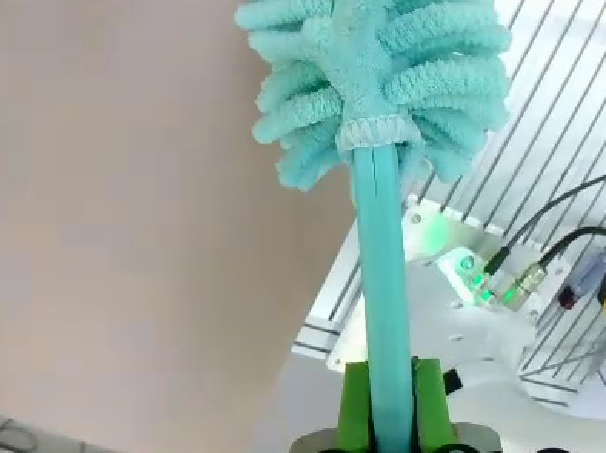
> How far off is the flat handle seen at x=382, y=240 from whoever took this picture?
12 cm.
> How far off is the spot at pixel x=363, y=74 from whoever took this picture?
11 cm.
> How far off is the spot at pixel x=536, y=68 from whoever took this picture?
54 cm.
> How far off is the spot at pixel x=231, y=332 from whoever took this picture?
49 cm.
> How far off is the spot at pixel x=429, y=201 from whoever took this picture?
60 cm.
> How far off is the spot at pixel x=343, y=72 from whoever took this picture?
11 cm.
